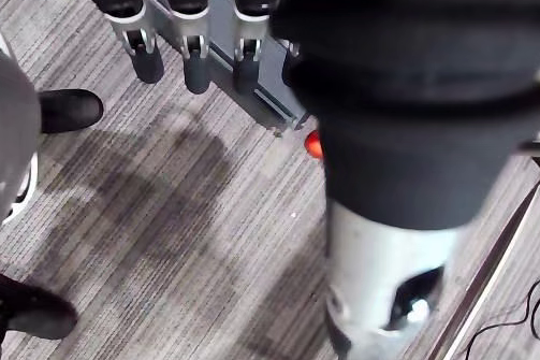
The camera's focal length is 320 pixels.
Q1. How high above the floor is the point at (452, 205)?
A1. about 49.2 cm

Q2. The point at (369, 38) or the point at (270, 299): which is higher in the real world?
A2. the point at (369, 38)

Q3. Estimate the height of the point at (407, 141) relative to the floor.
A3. about 50.1 cm

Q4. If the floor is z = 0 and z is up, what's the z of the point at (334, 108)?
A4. about 49.2 cm

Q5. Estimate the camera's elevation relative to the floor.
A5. about 57.3 cm

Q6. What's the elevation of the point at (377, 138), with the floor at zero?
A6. about 49.7 cm

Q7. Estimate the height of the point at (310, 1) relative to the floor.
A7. about 51.3 cm

